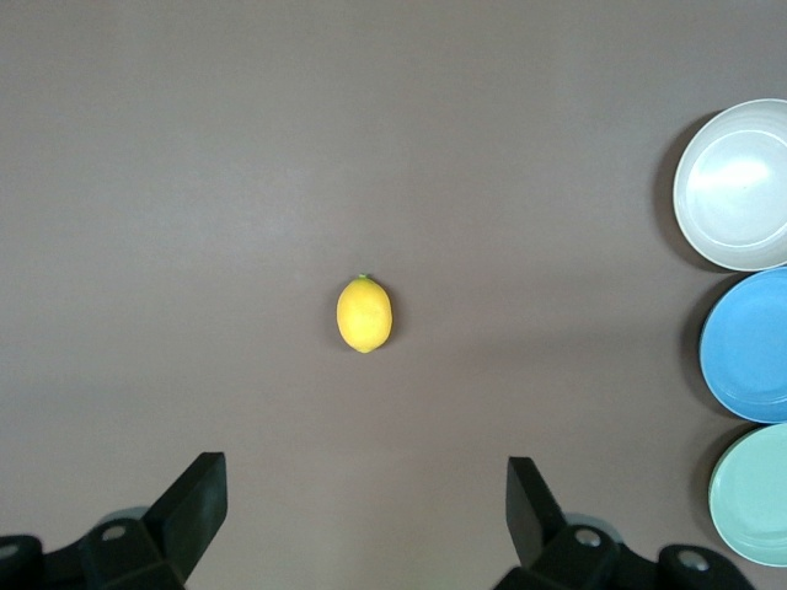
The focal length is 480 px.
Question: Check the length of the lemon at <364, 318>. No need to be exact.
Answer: 0.09 meters

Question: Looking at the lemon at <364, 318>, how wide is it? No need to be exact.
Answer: 0.06 meters

